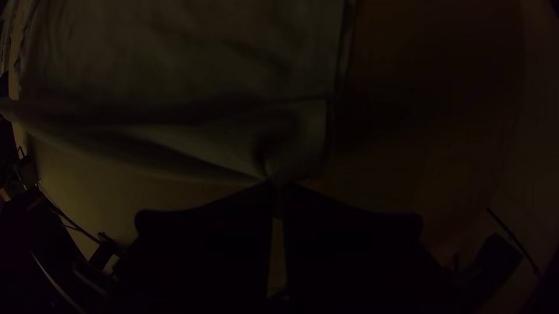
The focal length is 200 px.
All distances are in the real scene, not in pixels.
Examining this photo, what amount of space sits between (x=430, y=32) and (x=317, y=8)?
9.1 cm

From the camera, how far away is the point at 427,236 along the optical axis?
0.175 meters

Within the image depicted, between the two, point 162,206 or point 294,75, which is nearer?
point 294,75

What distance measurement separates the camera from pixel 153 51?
0.331ft

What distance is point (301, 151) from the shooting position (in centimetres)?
11.3

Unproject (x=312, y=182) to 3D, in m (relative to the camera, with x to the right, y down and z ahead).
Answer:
(0.025, 0.037, 0.142)

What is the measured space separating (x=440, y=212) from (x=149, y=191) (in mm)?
301

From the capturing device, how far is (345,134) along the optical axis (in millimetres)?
134

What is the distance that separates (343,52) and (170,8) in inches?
4.81

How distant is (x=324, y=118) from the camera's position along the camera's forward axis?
0.110 metres

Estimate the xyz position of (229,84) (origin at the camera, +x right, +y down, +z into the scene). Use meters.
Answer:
(-0.027, -0.027, 0.108)

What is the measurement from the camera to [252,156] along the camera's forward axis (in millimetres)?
114

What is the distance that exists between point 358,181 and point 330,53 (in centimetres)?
10.0

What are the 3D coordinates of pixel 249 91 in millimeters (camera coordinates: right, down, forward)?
(-16, -23, 109)

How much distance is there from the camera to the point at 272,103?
111 mm

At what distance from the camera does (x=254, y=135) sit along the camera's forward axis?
114mm

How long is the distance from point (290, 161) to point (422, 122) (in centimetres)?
11.1

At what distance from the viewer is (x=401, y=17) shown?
103mm

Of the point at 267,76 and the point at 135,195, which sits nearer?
the point at 267,76

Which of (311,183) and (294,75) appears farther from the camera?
(311,183)
